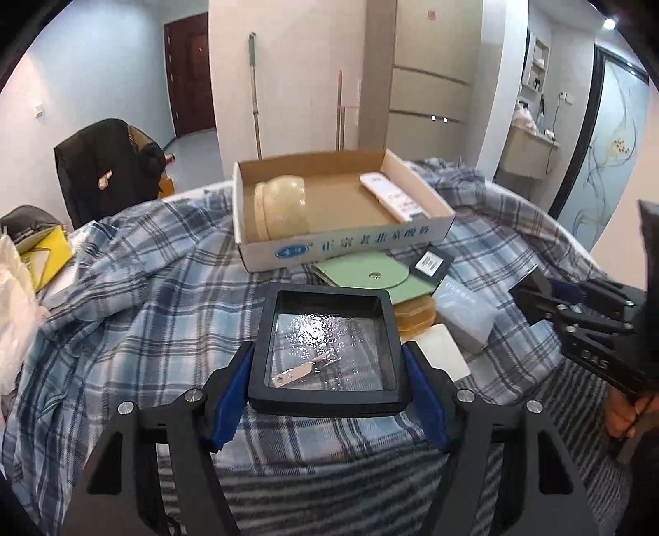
Swiping on a touchscreen showing this image from the white remote straight over to the cream round jar, would the swipe go right or left?
A. left
B. right
A
Does `assert z(the white remote) >= z(the cream round jar)` pass, with z the distance along the camera's optical axis?
A. yes
B. no
A
If you scanned the image starting at its left edge, which would you reach last, the cream round jar or the white remote?
A. the white remote
B. the cream round jar
A
If both were identical tools, which would look smaller to this wrist camera, the cream round jar or the white remote?
A. the cream round jar
B. the white remote
B
